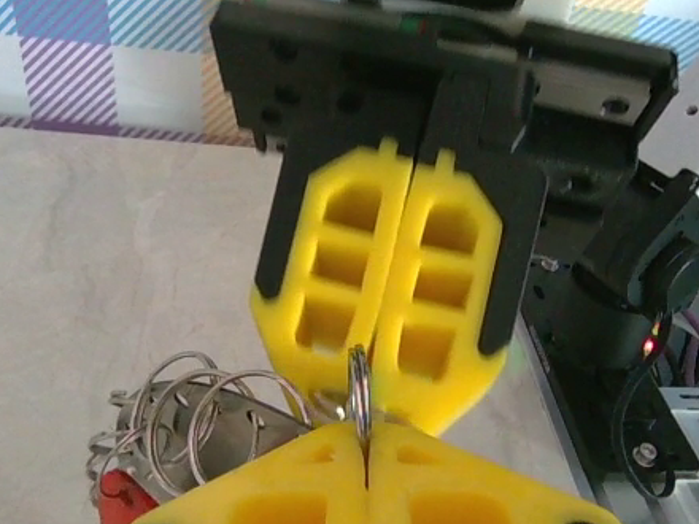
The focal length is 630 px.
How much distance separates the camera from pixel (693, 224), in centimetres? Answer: 32.8 cm
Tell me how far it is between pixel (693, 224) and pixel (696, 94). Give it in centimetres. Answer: 7.0 cm
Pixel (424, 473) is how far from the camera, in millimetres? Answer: 75 mm
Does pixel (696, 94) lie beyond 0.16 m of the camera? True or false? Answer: true
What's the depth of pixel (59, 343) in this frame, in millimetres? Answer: 395 mm
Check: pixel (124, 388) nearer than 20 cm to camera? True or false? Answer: false
